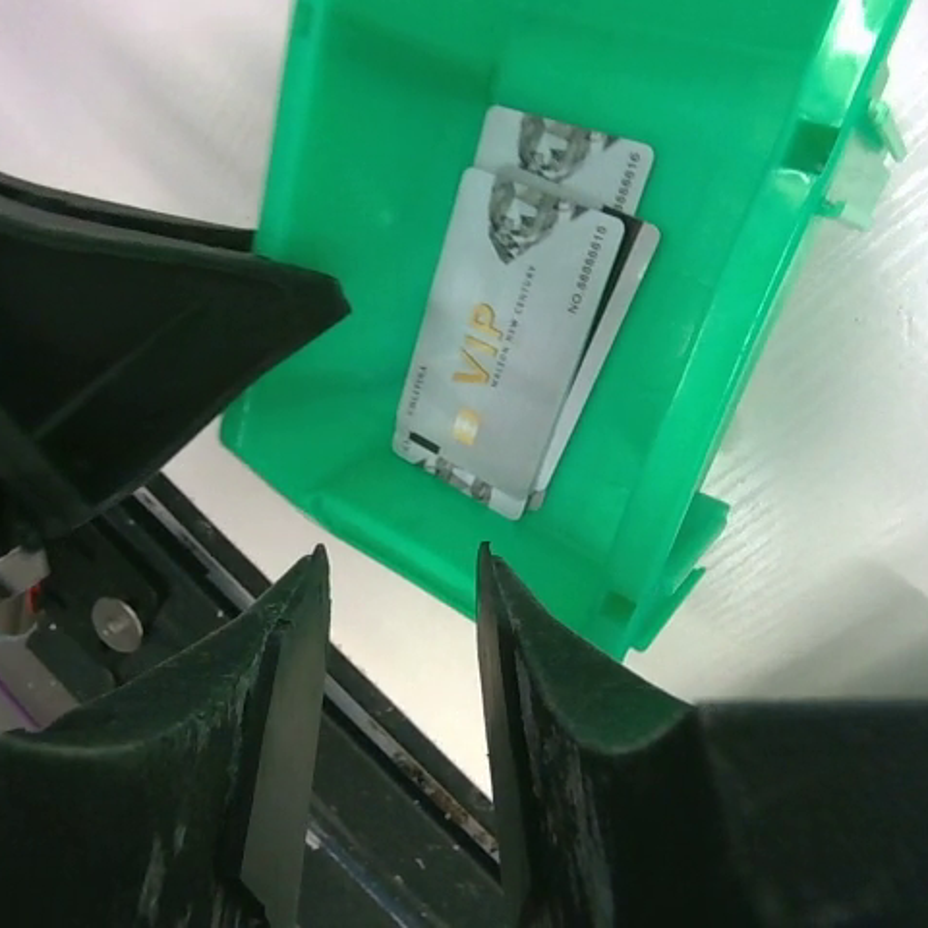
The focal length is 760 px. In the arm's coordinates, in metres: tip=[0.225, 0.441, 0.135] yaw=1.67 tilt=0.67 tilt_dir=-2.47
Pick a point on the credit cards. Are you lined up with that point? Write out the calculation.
Credit cards: at (526, 337)
Spot straight below the gripper: (556, 420)
Gap right in the picture ≈ -0.010 m
Gap up in the picture ≈ 0.027 m
Picture right, in the arm's axes = (cos(yaw), sin(yaw)) = (cos(1.67), sin(1.67)) = (-0.099, 0.995)
Picture up, in the arm's axes = (-sin(yaw), cos(yaw)) = (-0.995, -0.099)
Move = gap right × picture right + gap up × picture up = -0.010 × (-0.099, 0.995) + 0.027 × (-0.995, -0.099) = (-0.026, -0.013) m
Goal = tip + move = (0.225, 0.441) + (-0.026, -0.013) = (0.199, 0.428) m
Distance to move = √((-0.026)² + (-0.013)²) = 0.029 m
Lined up (within 0.02 m)? 0.029 ≥ 0.02, so no
